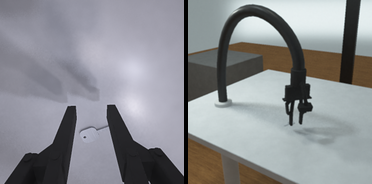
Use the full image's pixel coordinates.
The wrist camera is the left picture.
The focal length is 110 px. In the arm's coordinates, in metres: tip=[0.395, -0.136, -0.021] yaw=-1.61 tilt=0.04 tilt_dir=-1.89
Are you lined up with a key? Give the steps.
Key: at (91, 134)
Going straight down, the gripper lands at: (90, 99)
Error right in the picture ≈ 0.000 m
Error up in the picture ≈ -0.055 m
Picture right, in the arm's axes = (cos(yaw), sin(yaw)) = (cos(-1.61), sin(-1.61)) = (-0.039, -0.999)
Picture up, in the arm's axes = (-sin(yaw), cos(yaw)) = (0.999, -0.039)
Move = error right × picture right + error up × picture up = 0.000 × (-0.039, -0.999) + (-0.055) × (0.999, -0.039) = (-0.055, 0.002) m
Target = tip + move = (0.395, -0.136) + (-0.055, 0.002) = (0.340, -0.134) m
Length of the move = √((-0.055)² + 0.002²) = 0.055 m
Lined up (within 0.02 m)? 0.055 ≥ 0.02, so no
